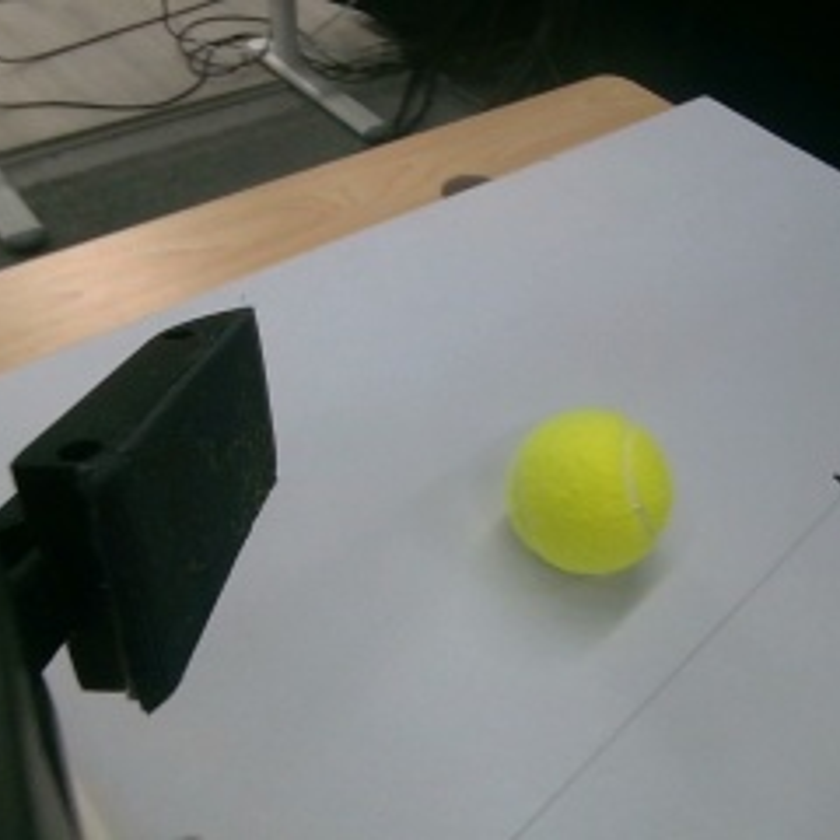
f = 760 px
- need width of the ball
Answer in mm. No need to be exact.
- From the image, the width of the ball is estimated at 64 millimeters.
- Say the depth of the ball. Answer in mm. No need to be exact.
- The depth of the ball is 281 millimeters.
